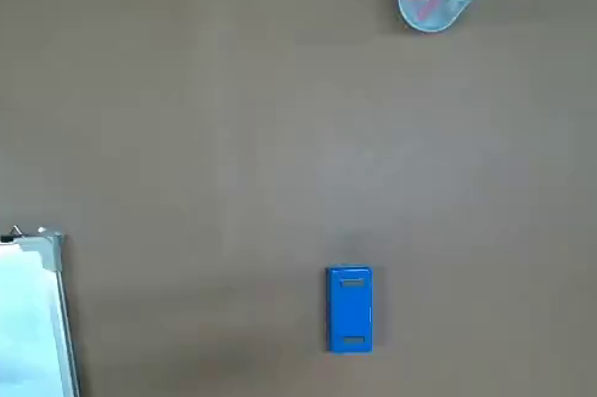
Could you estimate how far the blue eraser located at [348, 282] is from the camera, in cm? 58.4 cm or so.
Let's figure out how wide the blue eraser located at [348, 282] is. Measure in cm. 5.5 cm or so.
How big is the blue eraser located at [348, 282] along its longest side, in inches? Around 4.3 in long.
